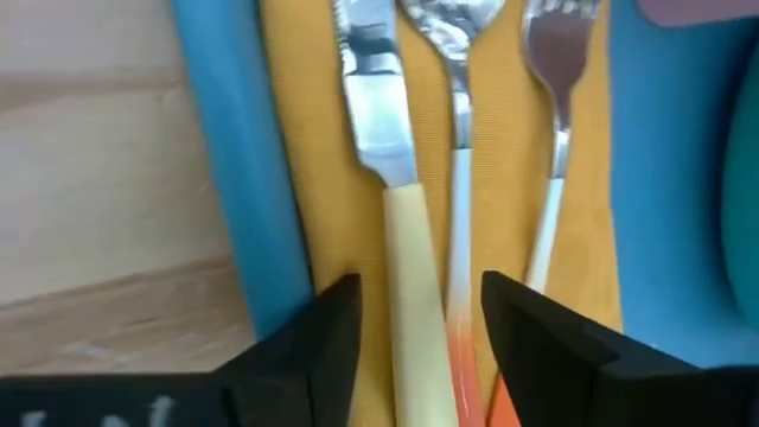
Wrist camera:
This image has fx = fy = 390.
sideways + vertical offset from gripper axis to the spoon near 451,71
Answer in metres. 0.008 to the right and 0.057 up
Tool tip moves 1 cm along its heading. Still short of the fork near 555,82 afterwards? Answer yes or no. Yes.
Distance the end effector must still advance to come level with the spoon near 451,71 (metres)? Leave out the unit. 0.011
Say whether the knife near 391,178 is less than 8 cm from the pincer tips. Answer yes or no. Yes.
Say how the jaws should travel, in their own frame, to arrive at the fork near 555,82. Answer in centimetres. 4.4 to the right, 5.4 up and 3.0 forward
